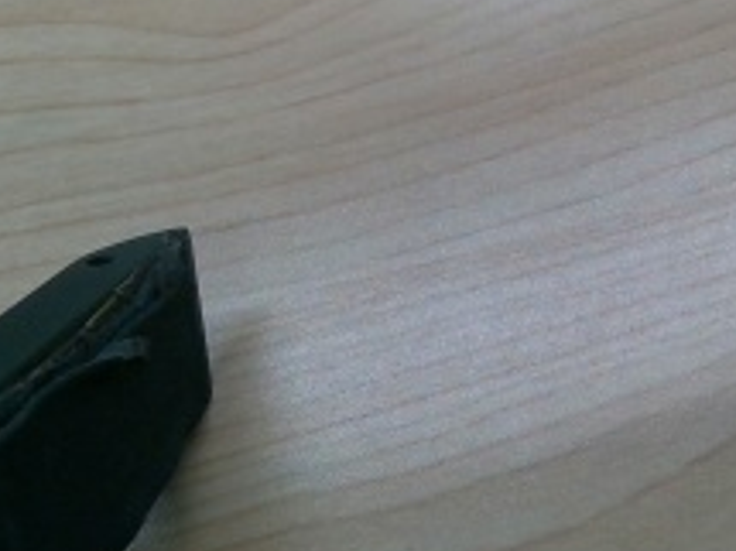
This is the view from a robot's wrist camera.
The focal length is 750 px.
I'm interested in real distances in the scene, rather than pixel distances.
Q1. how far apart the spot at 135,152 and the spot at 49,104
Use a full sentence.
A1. Measured point to point, the spot at 135,152 and the spot at 49,104 are 0.018 m apart.

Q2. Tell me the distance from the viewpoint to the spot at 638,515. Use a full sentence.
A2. The spot at 638,515 is at a depth of 0.087 m.

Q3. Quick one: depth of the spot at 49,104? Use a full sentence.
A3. Looking through the camera, the spot at 49,104 is about 0.125 m away.

